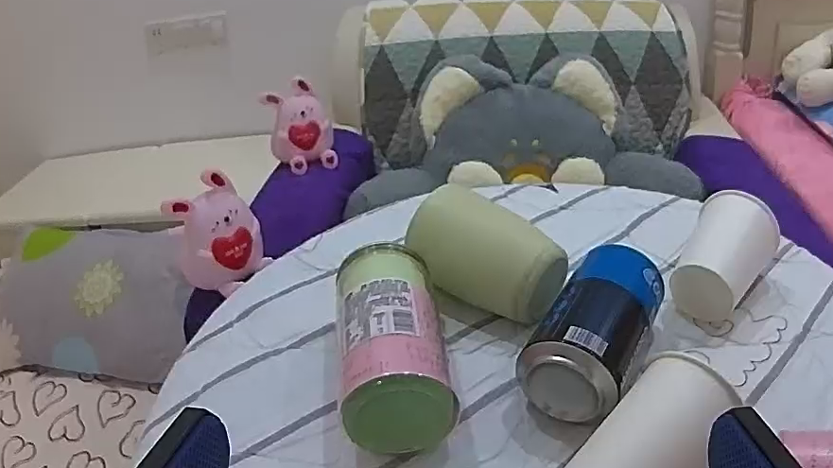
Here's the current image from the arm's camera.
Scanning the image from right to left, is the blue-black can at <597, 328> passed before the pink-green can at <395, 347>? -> Yes
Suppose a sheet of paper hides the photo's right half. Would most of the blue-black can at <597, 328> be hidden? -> Yes
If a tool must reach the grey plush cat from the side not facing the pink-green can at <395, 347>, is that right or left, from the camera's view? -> Right
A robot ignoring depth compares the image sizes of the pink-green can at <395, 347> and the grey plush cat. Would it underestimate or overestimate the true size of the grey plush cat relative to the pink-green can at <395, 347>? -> Underestimate
